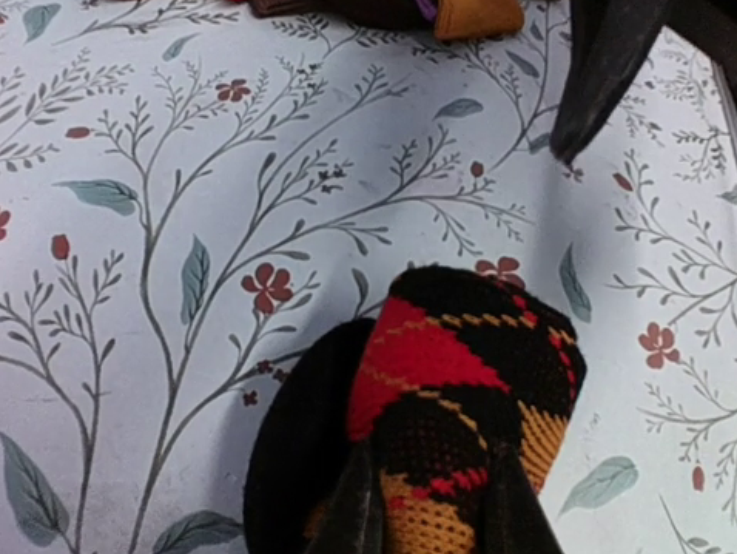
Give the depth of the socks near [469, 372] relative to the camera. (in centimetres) roughly 9.4 cm
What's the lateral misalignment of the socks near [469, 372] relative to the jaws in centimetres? right: 0.6 cm
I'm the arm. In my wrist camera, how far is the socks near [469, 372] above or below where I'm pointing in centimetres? up: 1.8 cm
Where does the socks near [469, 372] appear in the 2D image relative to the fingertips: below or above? above
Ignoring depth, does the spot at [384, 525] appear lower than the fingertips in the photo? yes
